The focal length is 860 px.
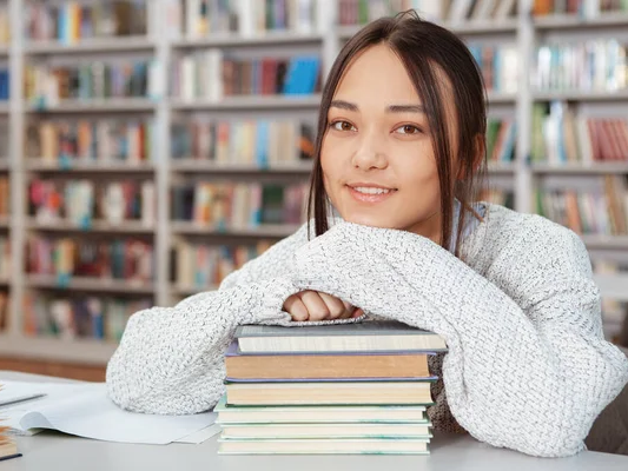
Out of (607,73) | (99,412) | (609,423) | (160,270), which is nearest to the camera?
(99,412)

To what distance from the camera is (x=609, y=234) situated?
4130 mm

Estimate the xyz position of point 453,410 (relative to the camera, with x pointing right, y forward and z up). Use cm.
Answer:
(15, 94, -19)

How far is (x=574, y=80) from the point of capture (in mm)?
4147

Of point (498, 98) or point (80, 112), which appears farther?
point (80, 112)

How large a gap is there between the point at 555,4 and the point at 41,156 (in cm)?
309

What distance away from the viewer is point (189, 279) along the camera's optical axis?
4.89 meters

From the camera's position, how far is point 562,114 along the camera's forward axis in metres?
4.17

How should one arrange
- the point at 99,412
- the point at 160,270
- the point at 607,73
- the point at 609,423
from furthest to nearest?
the point at 160,270 > the point at 607,73 > the point at 609,423 > the point at 99,412

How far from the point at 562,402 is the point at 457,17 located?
3647 millimetres

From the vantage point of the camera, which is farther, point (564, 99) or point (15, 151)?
point (15, 151)

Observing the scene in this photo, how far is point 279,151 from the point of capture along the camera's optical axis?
184 inches

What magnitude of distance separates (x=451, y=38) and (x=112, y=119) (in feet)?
14.7

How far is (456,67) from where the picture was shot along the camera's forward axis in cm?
109

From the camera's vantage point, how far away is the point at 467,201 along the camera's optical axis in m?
1.19

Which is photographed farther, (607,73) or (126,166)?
(126,166)

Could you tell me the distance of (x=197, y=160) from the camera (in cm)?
485

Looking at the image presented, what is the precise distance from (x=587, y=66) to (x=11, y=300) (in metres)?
3.60

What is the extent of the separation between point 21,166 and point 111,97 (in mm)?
723

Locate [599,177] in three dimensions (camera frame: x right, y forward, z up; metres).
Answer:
(1.47, 4.46, 0.30)

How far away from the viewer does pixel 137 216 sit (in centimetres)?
501

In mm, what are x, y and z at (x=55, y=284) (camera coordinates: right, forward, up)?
(-1553, 5154, -294)

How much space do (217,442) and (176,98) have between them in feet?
13.4
